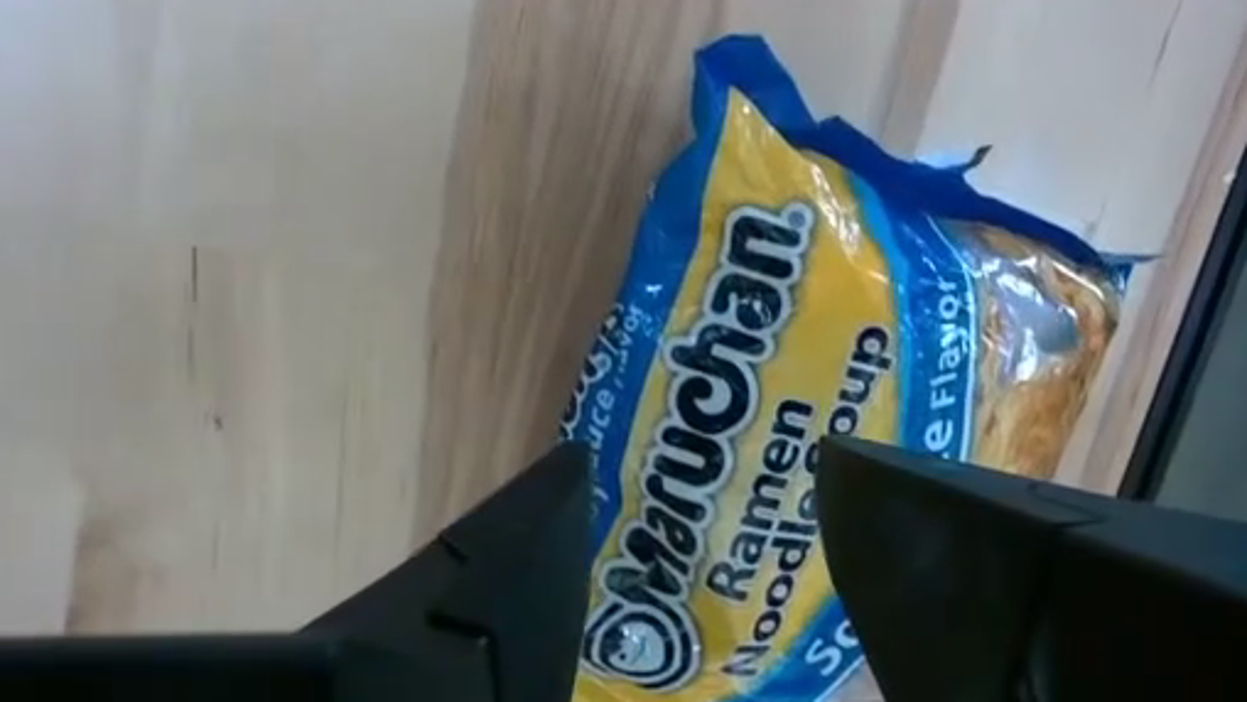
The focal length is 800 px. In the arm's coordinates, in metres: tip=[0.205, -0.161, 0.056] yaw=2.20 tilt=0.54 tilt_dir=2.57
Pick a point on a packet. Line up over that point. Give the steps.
Packet: pixel (757, 411)
Going straight down, the gripper lands at: (592, 419)
Gap right in the image: about 0.024 m
Gap up in the image: about 0.002 m
Image right, in the arm's axes = (cos(yaw), sin(yaw)) = (cos(2.20), sin(2.20)) = (-0.589, 0.808)
Image up, in the arm's axes = (-sin(yaw), cos(yaw)) = (-0.808, -0.589)
Move = gap right * image right + gap up * image up = 0.024 * (-0.589, 0.808) + 0.002 * (-0.808, -0.589) = (-0.016, 0.018) m
New position = tip + move = (0.205, -0.161) + (-0.016, 0.018) = (0.189, -0.143) m
Length of the move = sqrt((-0.016)^2 + 0.018^2) = 0.024 m
Lined up before the move (within 0.02 m)? 0.024 >= 0.02, so no
